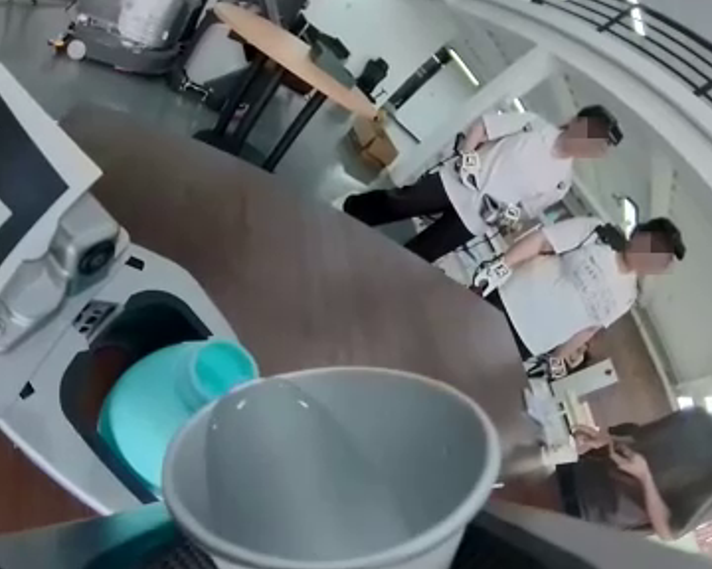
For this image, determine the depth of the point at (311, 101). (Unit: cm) 172.3
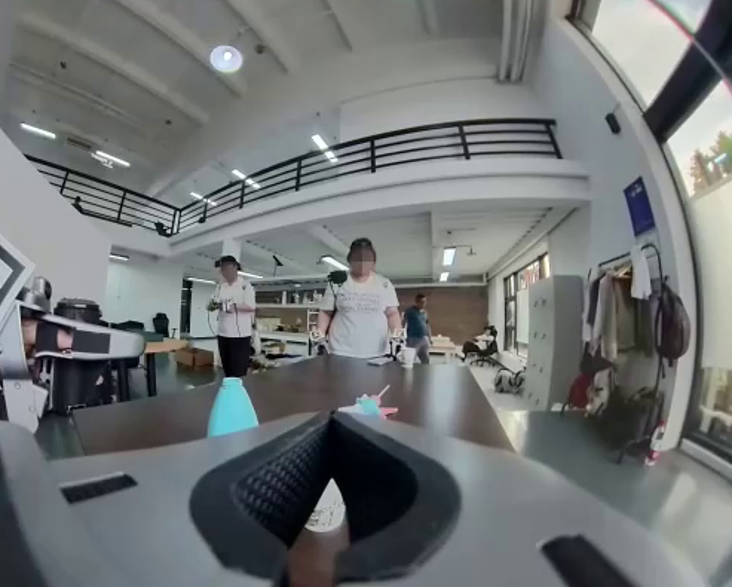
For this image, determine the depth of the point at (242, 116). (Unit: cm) 391.0
